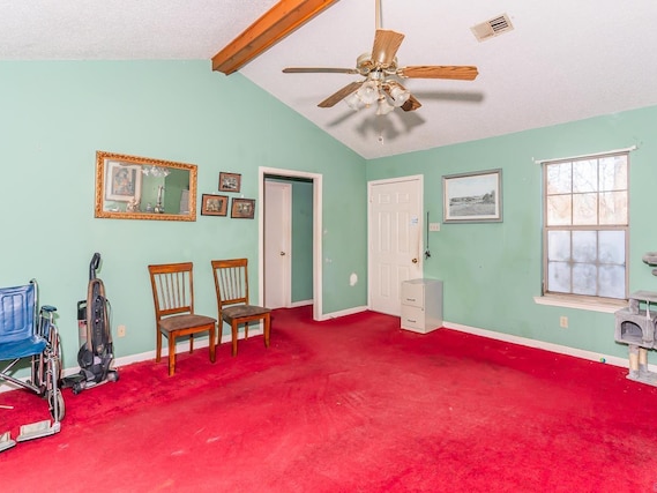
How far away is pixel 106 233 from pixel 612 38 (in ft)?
14.4

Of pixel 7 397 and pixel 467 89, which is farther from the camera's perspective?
pixel 467 89

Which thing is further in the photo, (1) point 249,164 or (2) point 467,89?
(1) point 249,164

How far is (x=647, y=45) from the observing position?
263 centimetres

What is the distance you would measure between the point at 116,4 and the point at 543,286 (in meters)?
4.55

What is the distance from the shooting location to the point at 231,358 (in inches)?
148

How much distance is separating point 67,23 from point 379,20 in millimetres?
2246

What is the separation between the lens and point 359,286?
227 inches

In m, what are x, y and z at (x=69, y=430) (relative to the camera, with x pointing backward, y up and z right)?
(-2.43, -1.18, -1.65)

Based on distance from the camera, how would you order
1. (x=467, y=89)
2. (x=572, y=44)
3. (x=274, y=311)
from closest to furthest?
1. (x=572, y=44)
2. (x=467, y=89)
3. (x=274, y=311)

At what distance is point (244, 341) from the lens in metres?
4.32

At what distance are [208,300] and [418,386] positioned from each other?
239 centimetres

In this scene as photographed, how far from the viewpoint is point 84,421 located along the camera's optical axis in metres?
2.53

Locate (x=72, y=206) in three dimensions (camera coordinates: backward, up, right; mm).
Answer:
(-3267, 349, -2209)

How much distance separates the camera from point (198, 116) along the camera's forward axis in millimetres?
3956

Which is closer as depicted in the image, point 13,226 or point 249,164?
point 13,226

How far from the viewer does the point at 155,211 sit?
3.72 meters

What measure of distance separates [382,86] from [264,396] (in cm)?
238

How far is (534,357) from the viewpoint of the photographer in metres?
3.68

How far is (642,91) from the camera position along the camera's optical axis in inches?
121

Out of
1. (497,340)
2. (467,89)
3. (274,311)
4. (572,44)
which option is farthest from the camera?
(274,311)

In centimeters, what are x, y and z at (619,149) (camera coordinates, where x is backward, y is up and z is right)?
(-338, 90, 270)

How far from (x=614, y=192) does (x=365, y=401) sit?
3.09 m
